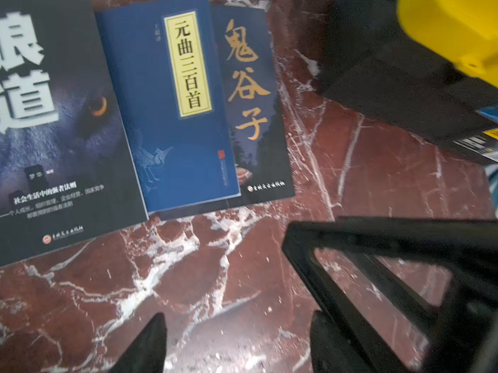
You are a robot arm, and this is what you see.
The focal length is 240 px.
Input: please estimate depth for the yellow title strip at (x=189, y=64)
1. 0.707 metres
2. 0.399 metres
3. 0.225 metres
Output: 3
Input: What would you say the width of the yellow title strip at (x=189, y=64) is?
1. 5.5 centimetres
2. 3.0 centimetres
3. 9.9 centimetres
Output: 2
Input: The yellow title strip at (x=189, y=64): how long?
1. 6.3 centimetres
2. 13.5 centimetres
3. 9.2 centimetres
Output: 3
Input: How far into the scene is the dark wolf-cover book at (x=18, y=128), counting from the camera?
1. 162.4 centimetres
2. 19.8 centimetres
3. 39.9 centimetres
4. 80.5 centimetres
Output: 2
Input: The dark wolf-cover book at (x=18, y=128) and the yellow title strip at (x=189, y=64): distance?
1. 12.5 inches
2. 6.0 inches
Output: 2
